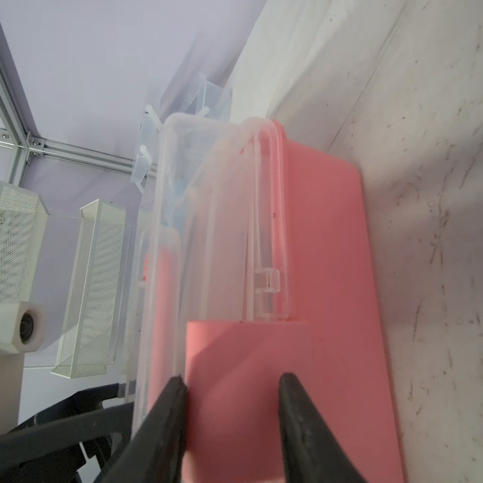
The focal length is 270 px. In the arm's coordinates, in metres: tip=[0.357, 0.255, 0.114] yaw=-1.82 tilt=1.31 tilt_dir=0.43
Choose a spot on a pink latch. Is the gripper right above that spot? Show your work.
Pink latch: at (238, 355)
Going straight down, the gripper lands at: (425, 383)
Gap right in the picture ≈ 0.010 m (measured parallel to the ground, though from here the point appears left of the landing spot)
Gap up in the picture ≈ 0.011 m
Picture right, in the arm's axes = (cos(yaw), sin(yaw)) = (cos(-1.82), sin(-1.82)) = (-0.247, -0.969)
Picture up, in the arm's axes = (-sin(yaw), cos(yaw)) = (0.969, -0.247)
Move = gap right × picture right + gap up × picture up = 0.010 × (-0.247, -0.969) + 0.011 × (0.969, -0.247) = (0.008, -0.012) m
New position = tip + move = (0.357, 0.255) + (0.008, -0.012) = (0.365, 0.243) m
Distance to move = √(0.008² + (-0.012)²) = 0.014 m
Lined up (within 0.02 m)? 0.014 < 0.02, so yes
